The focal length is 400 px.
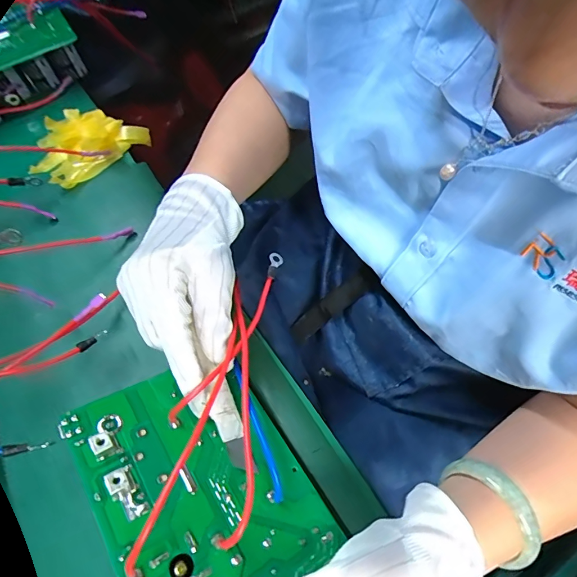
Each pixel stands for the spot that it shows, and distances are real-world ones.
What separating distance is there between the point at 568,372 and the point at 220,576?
0.23 meters

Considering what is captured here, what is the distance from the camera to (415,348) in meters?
0.38

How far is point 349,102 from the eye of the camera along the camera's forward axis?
296 mm

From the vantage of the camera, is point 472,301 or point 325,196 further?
point 325,196

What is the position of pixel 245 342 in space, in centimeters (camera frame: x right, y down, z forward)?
(-2.9, 3.6, 26.7)

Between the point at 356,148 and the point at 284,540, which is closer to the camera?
the point at 284,540

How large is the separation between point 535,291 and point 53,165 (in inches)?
18.13

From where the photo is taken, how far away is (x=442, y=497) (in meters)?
0.25

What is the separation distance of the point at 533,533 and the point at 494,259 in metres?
0.17

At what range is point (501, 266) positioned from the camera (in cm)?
25.0

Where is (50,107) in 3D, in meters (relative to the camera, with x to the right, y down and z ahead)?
(-0.288, -0.219, 0.483)

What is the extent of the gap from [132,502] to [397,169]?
0.860ft

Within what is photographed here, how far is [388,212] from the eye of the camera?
320 mm

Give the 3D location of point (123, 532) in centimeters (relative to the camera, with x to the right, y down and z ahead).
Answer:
(-8.5, 12.5, 20.4)

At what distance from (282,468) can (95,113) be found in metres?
0.41

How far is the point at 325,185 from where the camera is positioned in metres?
0.36

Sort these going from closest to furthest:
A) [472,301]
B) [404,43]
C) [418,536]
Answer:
[418,536] < [404,43] < [472,301]

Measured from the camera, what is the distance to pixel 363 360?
0.44 m

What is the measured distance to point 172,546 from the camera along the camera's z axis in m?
0.21

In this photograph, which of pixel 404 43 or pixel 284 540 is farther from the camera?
pixel 404 43

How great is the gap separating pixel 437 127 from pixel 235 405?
0.683 ft

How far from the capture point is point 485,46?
199 mm

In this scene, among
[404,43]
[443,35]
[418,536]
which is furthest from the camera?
[404,43]
